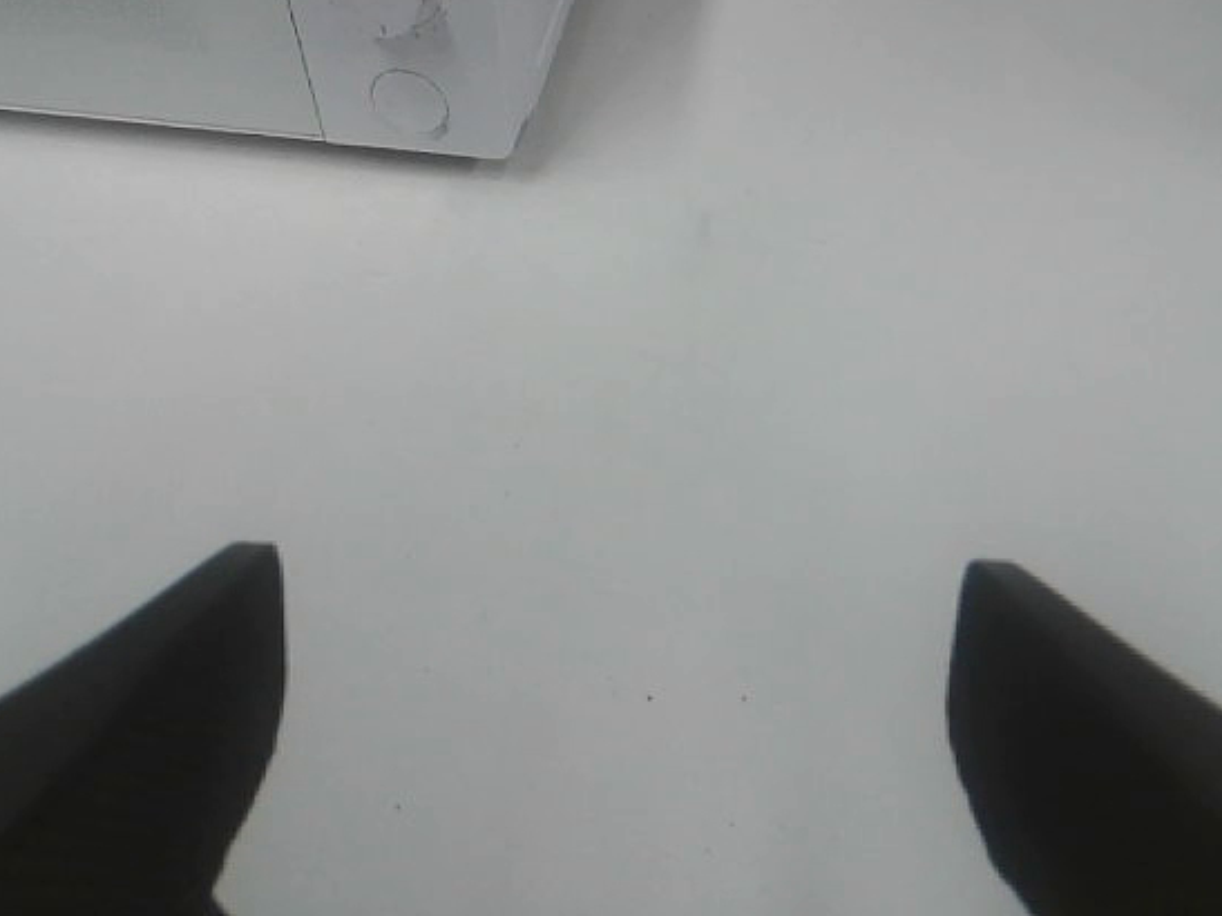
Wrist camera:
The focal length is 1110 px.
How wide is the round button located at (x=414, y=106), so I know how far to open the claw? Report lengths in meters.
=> 0.035 meters
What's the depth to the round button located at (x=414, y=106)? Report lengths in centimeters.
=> Roughly 51.2 centimeters from the viewpoint.
